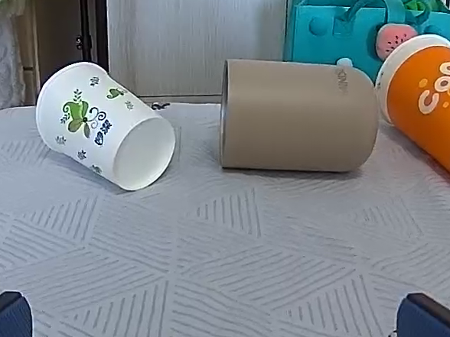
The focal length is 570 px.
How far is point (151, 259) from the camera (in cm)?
30.0
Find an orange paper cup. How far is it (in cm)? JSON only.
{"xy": [432, 98], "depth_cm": 40.6}
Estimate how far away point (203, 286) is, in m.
0.28
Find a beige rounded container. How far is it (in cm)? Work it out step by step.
Position in the image: (288, 115)
Edges: (222, 113), (378, 120)
Apparent span = sqrt((378 - 222)**2 + (120 - 113)**2) = 156 px
Physical span ~ 10.6 cm
Distance from the camera = focal length * physical span / apparent span = 570 * 10.6 / 156 = 38.7 cm
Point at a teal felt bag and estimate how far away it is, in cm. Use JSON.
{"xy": [335, 22], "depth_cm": 89.2}
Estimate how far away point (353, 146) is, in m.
0.38
